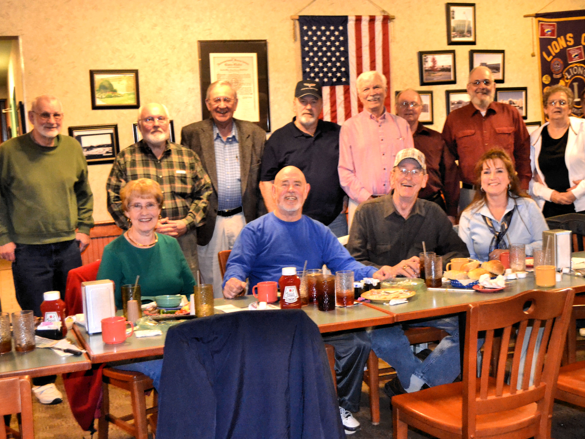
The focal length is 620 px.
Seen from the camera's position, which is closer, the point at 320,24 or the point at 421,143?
the point at 421,143

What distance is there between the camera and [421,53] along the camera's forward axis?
237 inches

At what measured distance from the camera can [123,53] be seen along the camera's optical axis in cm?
525

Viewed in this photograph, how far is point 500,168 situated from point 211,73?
9.58 feet

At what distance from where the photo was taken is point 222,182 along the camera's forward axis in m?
4.46

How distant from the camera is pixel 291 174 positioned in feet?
10.6

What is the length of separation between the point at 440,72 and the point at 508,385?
4.00 meters

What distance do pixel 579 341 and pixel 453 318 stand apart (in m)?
1.46

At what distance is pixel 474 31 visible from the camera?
616cm

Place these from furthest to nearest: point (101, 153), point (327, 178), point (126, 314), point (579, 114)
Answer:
point (579, 114)
point (101, 153)
point (327, 178)
point (126, 314)

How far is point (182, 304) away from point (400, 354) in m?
1.12

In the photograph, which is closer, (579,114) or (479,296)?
(479,296)

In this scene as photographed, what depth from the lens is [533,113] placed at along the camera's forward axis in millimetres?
6436

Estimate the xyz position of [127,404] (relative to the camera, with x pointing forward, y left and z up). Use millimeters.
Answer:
(3720, 980, -1101)

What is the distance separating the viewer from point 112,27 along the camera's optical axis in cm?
521

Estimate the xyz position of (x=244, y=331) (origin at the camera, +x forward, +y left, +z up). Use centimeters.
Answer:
(168, 13, -30)

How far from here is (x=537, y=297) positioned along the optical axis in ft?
6.80

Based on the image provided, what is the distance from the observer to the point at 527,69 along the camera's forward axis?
21.0 feet

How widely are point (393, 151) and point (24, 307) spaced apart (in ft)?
8.78

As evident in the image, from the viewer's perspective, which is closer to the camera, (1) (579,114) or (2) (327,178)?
(2) (327,178)

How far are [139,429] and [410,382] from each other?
4.37ft

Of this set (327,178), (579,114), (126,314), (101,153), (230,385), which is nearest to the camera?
(230,385)

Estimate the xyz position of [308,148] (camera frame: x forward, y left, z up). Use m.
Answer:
(4.37, -0.12, 0.50)
